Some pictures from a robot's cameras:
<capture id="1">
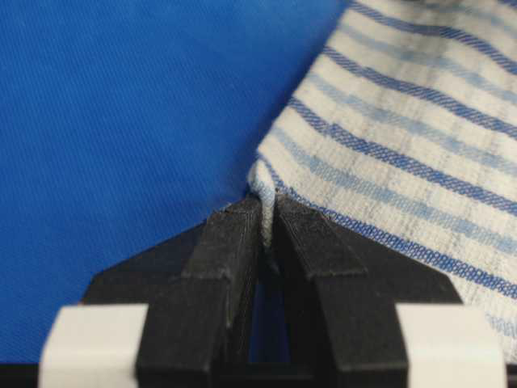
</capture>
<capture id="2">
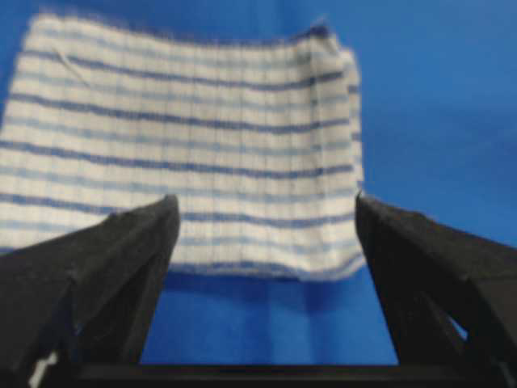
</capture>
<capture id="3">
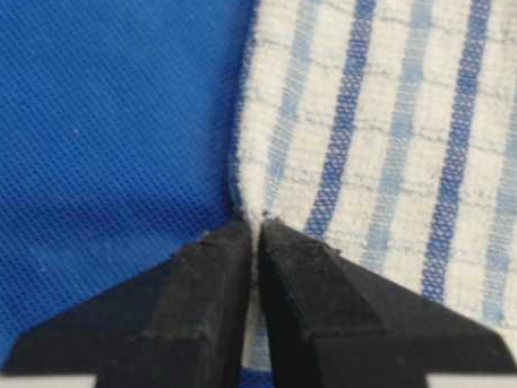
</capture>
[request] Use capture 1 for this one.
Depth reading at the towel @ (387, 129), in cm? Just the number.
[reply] 17.3
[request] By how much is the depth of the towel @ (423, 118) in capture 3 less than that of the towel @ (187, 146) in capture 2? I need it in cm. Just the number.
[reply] 10.9
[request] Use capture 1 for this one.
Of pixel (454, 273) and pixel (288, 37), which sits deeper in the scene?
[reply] pixel (288, 37)
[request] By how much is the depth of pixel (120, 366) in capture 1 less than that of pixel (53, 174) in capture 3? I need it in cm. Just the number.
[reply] 8.7
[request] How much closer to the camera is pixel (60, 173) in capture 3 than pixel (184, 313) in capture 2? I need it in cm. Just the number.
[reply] 9.5
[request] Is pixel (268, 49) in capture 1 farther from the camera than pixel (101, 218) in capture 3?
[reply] yes
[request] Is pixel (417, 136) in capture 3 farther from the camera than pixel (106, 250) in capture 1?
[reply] yes
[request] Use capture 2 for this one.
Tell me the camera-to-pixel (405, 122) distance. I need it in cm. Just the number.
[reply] 30.7
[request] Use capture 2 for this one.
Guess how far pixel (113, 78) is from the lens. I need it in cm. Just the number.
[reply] 29.8
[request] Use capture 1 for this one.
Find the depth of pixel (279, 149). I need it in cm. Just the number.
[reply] 16.9
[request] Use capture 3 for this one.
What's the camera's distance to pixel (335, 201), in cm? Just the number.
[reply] 17.0
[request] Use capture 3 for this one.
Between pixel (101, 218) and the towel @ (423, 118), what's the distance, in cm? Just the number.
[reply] 8.0
